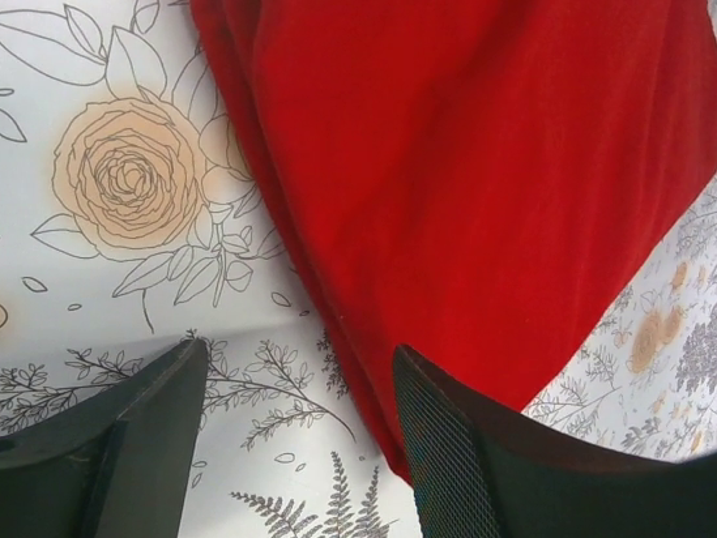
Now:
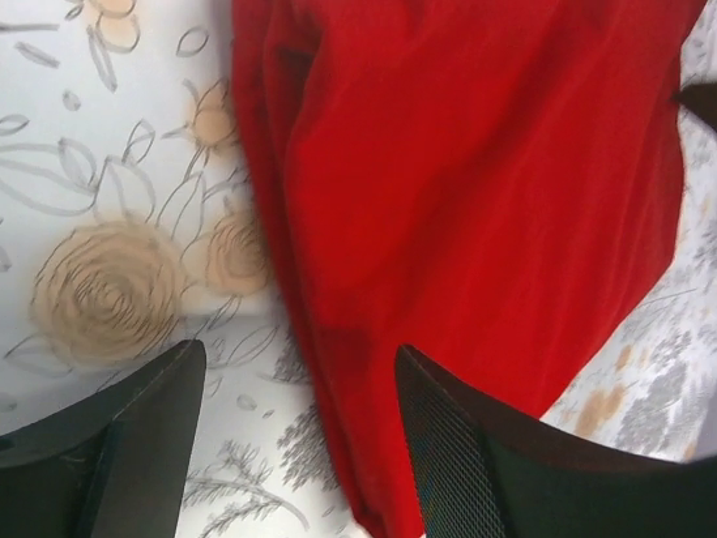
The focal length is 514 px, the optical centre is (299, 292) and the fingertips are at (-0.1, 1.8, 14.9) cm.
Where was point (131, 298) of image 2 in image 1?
[152, 179]
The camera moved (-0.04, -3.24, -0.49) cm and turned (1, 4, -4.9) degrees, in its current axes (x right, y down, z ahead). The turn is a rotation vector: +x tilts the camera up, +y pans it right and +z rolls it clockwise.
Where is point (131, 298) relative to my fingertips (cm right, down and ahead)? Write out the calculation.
Same point in image 1: (152, 179)
Lens distortion: small
With the camera's turn undone = (152, 179) rotated by (-1, -4, 4.9) degrees = (123, 172)
Shift in y = 172 - 298 = -126 px
Pixels from centre = 172 - 292 = -120 px
Depth = (focal length * move down - pixels from centre * move ahead) / shift = (514 * (-3.24) - (-120) * (-0.49)) / (-126) = (-1665.36 - 58.8) / (-126) = -1724.16 / (-126) = 13.7 cm
Right of the camera = (x - centre x) * depth / focal length = (131 - 299) * 13.7 / 514 = -4.5 cm
Down from the camera = (y - centre y) * depth / focal length = (298 - 292) * 13.7 / 514 = 0.2 cm
Offset = (right, down, depth) - fingertips = (-4.5, 0.2, 13.7) - (-0.1, 1.8, 14.9) = (-4.4, -1.6, -1.2) cm
Is that point where the fingertips would close? no
